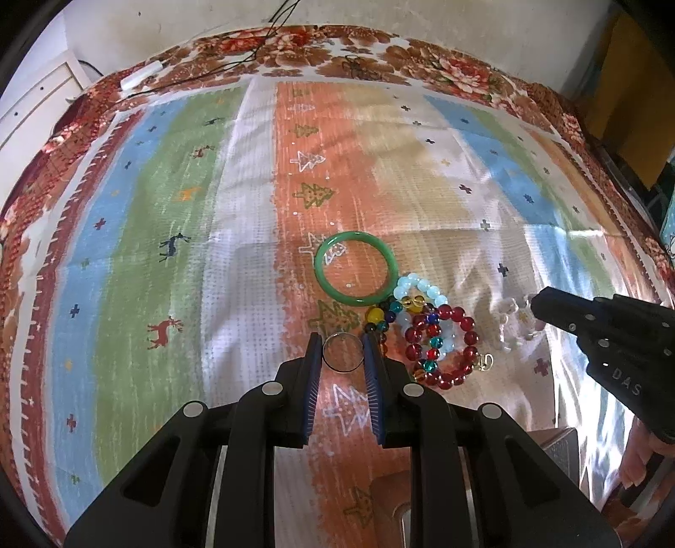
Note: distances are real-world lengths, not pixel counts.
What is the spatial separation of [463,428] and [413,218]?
0.229 metres

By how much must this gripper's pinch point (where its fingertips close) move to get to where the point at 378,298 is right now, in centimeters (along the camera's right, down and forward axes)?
(3.0, -1.8, 8.2)

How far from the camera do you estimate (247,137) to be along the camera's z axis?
0.300 meters

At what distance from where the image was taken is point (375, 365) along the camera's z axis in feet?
0.303

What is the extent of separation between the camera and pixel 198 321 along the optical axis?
0.180 m

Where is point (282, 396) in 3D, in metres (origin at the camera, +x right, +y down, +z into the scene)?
(-0.018, 0.037, 0.073)

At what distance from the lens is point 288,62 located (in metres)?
0.461

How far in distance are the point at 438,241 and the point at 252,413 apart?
23.5 centimetres

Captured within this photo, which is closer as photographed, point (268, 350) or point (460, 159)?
point (268, 350)

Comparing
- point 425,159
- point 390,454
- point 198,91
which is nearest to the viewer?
point 390,454

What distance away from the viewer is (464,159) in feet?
1.098

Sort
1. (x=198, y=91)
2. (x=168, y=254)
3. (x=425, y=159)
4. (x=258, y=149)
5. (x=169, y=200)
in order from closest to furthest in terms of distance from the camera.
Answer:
(x=168, y=254), (x=169, y=200), (x=258, y=149), (x=425, y=159), (x=198, y=91)

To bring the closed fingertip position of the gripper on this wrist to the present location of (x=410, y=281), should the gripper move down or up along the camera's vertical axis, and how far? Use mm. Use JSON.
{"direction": "up", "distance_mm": 32}

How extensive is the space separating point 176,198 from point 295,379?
25.8 cm

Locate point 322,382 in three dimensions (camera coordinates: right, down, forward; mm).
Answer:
(-14, 74, 175)

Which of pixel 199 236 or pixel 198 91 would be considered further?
pixel 198 91

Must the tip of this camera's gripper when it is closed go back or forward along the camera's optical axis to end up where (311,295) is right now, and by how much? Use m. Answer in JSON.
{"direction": "forward", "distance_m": 0.078}

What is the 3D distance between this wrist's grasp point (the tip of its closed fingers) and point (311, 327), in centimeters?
6.9

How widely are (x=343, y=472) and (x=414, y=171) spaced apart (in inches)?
12.71

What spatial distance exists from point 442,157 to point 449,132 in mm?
105

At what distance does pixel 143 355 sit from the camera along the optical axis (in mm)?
157

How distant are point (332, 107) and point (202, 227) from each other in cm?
29.6

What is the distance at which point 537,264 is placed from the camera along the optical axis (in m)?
0.250

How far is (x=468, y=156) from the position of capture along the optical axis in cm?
34.4

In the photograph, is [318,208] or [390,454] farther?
[318,208]

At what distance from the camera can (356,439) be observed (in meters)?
0.156

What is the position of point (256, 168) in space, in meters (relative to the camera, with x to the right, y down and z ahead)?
(-0.100, -0.129, 0.273)
